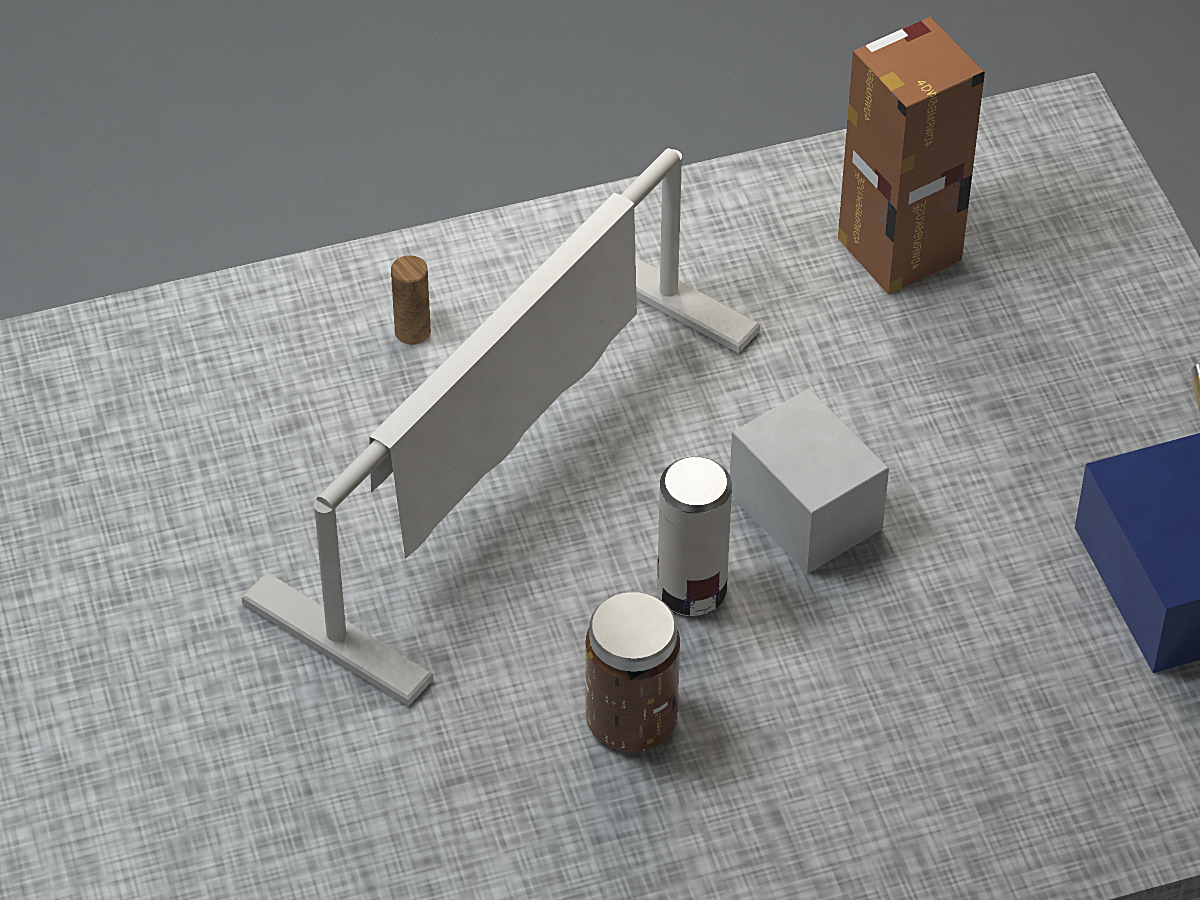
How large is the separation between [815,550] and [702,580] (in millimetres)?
101

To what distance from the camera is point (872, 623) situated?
2.663 metres

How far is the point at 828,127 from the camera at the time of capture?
4.111 metres

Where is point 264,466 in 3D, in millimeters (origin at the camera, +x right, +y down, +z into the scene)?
(-262, 13, 2758)

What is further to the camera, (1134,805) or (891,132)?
(891,132)

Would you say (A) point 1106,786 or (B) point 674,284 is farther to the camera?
(B) point 674,284

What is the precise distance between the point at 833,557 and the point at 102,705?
1.853 ft

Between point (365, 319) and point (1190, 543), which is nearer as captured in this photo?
point (1190, 543)

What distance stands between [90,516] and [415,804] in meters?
0.372

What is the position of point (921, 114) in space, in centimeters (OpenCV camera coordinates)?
(24.8, -25.9, 272.3)

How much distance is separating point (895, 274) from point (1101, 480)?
30.0 centimetres

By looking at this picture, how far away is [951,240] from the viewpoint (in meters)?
2.868

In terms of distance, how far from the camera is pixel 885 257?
112.12 inches

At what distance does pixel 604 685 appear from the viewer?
2.527m

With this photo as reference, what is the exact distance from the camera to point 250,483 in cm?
274.7

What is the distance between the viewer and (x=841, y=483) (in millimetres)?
2651

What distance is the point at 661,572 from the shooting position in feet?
8.674
